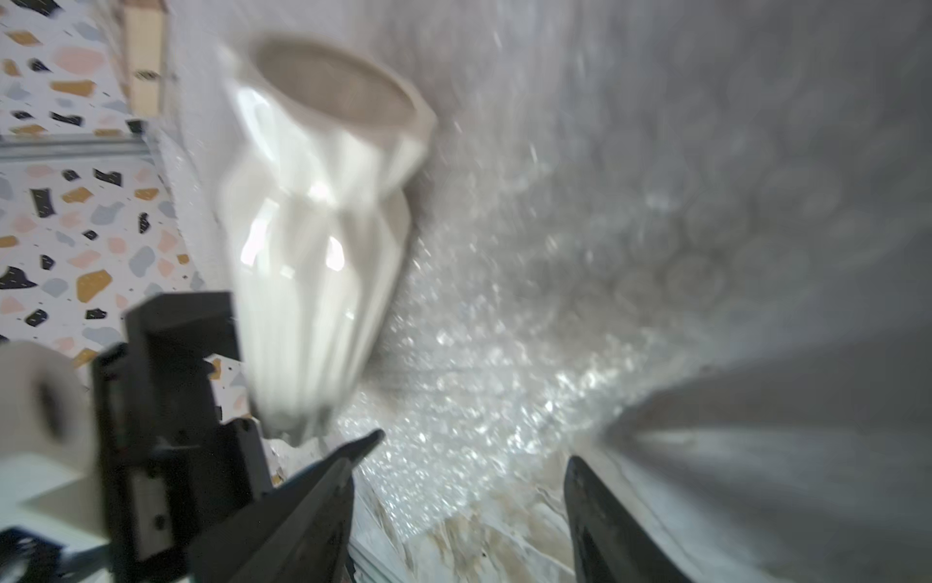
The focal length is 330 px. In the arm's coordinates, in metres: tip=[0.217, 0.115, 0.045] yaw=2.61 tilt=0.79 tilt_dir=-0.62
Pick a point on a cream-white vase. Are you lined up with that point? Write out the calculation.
Cream-white vase: pixel (338, 124)
Going straight down, the gripper lands at: (530, 413)
Gap right in the picture ≈ -0.030 m
Gap up in the picture ≈ 0.087 m
Picture right, in the arm's axes = (cos(yaw), sin(yaw)) = (cos(2.61), sin(2.61)) = (-0.862, 0.507)
Picture up, in the arm's axes = (-sin(yaw), cos(yaw)) = (-0.507, -0.862)
Move = gap right × picture right + gap up × picture up = -0.030 × (-0.862, 0.507) + 0.087 × (-0.507, -0.862) = (-0.018, -0.090) m
Goal = tip + move = (0.217, 0.115) + (-0.018, -0.090) = (0.199, 0.025) m
Distance to move = √((-0.018)² + (-0.090)²) = 0.092 m
Lined up (within 0.02 m)? 0.092 ≥ 0.02, so no
